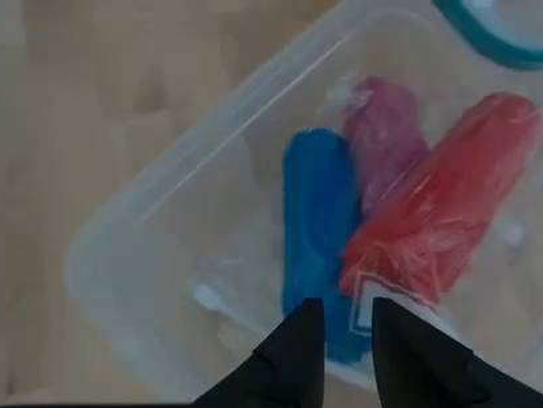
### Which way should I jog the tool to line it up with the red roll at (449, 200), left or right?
That's right.

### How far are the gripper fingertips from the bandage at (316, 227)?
About 8.3 cm.

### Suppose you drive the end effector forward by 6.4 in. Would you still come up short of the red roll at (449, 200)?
No

